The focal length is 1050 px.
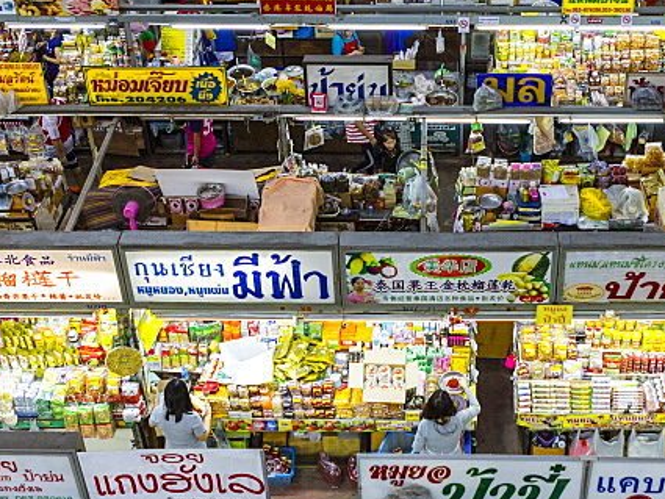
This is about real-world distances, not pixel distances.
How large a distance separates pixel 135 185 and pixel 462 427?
472 centimetres

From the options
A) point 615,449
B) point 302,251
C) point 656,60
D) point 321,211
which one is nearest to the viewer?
point 302,251

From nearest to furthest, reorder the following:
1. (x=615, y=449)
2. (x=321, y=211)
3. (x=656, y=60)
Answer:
(x=615, y=449) → (x=321, y=211) → (x=656, y=60)

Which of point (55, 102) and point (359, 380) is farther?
point (55, 102)

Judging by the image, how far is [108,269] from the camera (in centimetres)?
754

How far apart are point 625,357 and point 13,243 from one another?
5057mm

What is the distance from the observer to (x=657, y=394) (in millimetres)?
8742

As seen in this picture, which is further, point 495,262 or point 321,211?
point 321,211

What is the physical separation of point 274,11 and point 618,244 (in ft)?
21.2

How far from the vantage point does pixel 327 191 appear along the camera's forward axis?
10899 mm

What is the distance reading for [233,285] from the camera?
758 centimetres

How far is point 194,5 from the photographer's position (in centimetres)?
1382

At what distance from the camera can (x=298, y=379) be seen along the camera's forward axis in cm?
928

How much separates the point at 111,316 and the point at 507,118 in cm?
462

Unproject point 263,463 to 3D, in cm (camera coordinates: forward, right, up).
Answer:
(702, -44, -139)

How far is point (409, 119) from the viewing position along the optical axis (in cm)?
1151

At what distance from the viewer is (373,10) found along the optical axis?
12.4 m

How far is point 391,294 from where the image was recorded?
7.61 meters

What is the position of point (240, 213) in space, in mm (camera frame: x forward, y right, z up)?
(10545, -905, 364)

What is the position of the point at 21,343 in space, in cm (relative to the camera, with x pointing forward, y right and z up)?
(968, -275, -82)

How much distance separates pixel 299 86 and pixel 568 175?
11.4ft

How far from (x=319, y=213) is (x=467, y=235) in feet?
10.7

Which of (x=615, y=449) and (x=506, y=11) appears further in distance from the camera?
(x=506, y=11)
